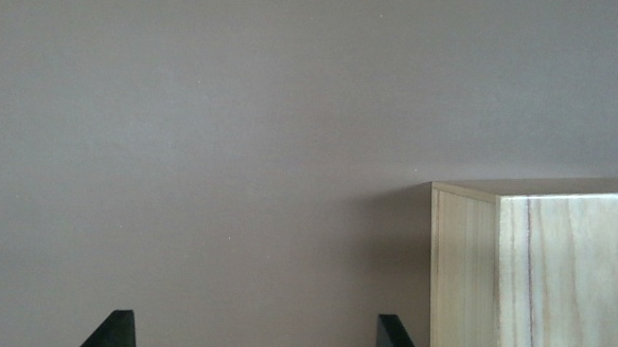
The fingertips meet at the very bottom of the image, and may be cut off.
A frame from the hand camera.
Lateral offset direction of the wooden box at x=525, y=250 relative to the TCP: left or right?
right
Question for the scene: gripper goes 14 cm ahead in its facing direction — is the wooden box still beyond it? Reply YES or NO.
YES
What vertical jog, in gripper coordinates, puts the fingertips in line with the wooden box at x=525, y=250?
2.8 cm down
